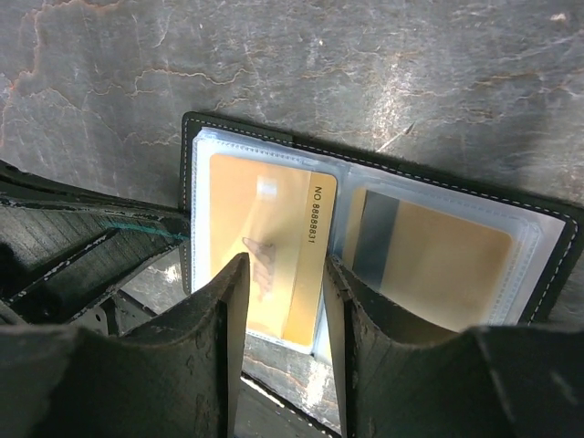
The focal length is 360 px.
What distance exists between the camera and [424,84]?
0.379ft

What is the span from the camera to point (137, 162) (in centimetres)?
20.5

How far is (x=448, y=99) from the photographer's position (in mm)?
113

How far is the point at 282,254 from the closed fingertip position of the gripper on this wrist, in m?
0.007

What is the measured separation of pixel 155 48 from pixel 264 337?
0.15 m

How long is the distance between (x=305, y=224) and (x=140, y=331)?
8.4 cm

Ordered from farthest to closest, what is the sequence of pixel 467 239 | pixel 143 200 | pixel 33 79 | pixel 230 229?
pixel 33 79 → pixel 143 200 → pixel 230 229 → pixel 467 239

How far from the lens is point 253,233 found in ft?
0.52

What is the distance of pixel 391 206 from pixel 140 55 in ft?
0.47

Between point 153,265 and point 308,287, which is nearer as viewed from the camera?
point 308,287

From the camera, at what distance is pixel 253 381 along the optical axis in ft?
0.70

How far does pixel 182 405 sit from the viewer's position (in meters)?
0.06

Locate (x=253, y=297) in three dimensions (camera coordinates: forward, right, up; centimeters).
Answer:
(17.0, -1.8, -3.7)

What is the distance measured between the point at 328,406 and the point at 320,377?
0.02m

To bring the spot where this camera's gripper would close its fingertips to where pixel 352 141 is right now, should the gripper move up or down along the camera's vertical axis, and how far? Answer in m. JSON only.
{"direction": "up", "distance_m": 0.047}

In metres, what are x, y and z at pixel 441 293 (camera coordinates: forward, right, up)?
(0.127, 0.054, -0.026)

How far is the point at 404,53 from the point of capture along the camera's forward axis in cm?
11.6

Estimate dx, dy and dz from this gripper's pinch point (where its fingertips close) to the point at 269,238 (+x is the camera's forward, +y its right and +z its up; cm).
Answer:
(0.7, -0.7, 1.0)

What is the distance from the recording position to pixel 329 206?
0.460 feet

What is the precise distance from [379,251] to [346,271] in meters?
0.02

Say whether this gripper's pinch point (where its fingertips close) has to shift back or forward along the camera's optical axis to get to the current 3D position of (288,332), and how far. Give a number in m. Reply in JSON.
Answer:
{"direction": "forward", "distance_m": 0.020}

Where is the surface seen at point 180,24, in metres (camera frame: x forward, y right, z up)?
(0.158, -0.049, 0.088)

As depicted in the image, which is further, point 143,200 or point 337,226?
point 143,200

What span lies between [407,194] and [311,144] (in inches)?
1.70

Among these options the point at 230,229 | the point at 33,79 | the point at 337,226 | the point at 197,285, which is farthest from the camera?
the point at 33,79

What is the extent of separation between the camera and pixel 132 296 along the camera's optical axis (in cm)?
25.5
